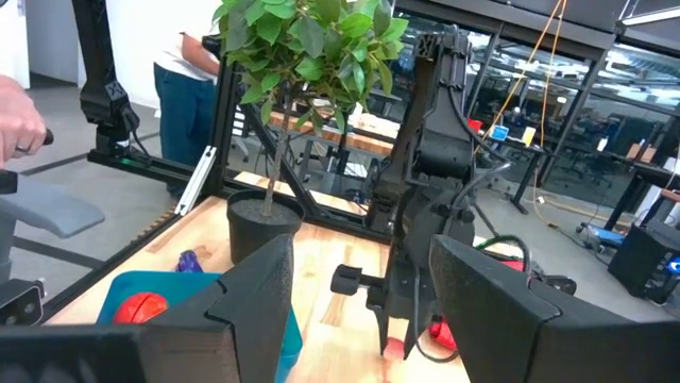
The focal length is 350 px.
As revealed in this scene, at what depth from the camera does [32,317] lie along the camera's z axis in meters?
0.34

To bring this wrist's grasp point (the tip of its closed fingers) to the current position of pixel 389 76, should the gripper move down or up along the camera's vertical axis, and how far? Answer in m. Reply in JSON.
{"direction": "up", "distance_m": 0.156}

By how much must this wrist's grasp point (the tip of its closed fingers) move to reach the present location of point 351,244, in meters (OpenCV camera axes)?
(0.018, 0.090, 0.587)

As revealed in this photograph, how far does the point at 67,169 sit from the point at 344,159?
2081 millimetres

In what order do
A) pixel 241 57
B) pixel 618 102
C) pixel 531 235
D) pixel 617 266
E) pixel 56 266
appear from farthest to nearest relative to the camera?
pixel 618 102
pixel 531 235
pixel 617 266
pixel 56 266
pixel 241 57

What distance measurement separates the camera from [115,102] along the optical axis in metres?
0.70

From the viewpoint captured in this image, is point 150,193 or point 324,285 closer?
point 324,285

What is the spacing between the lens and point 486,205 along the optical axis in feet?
13.28

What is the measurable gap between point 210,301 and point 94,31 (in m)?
0.76

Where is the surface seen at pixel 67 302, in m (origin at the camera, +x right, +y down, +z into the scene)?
(-0.310, 0.129, 0.395)

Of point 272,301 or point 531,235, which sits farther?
point 531,235

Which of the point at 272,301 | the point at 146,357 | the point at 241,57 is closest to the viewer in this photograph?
the point at 146,357

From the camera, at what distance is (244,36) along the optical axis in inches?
14.43

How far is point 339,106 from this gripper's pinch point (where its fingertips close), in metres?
0.35

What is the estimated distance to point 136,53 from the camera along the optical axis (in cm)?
368.3

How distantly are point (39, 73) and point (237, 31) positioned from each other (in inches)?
212.30

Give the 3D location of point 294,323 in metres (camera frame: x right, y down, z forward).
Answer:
(-0.045, 0.142, 0.367)

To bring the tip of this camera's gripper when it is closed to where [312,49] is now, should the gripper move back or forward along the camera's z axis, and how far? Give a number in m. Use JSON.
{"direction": "forward", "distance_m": 0.238}

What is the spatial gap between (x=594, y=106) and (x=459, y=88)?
4.84m

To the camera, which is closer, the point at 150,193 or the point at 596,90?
the point at 150,193

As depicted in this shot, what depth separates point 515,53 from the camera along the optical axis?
403.8 cm

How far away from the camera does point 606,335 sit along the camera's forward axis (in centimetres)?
4.8

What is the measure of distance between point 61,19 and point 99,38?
469.6 centimetres

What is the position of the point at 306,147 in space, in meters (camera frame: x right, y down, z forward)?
(-0.279, -0.390, 3.191)

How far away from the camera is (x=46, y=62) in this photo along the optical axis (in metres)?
4.19

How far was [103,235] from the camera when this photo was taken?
6.172 ft

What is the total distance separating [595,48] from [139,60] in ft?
16.65
